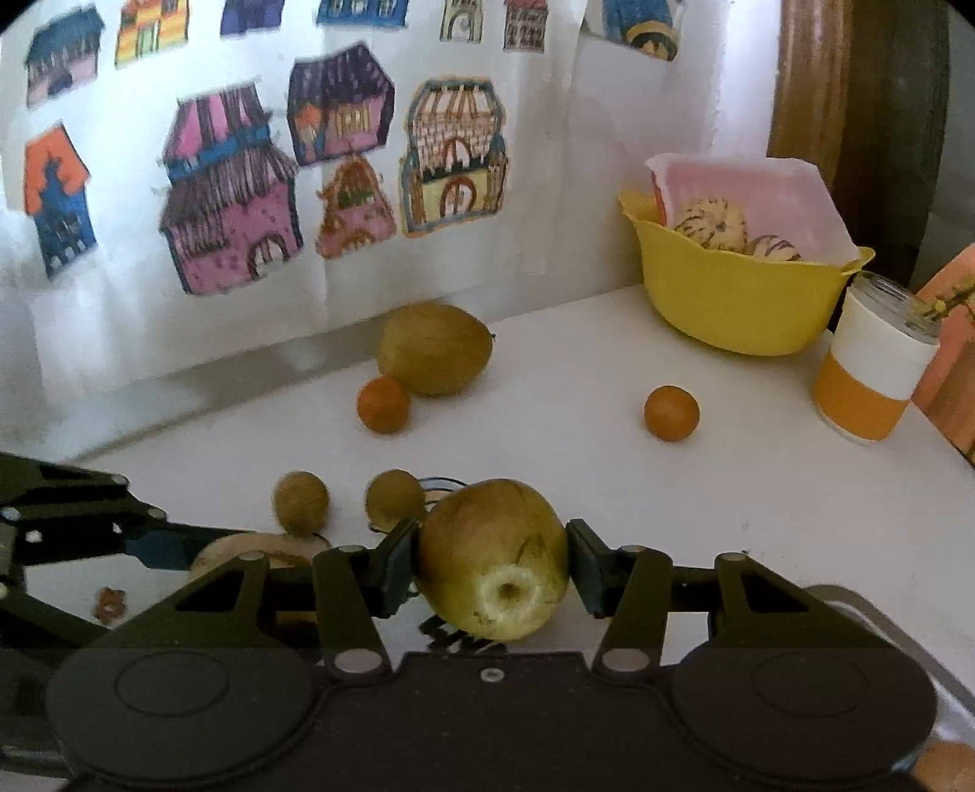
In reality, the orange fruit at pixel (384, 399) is 30 mm wide.
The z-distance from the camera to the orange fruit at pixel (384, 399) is 234 mm.
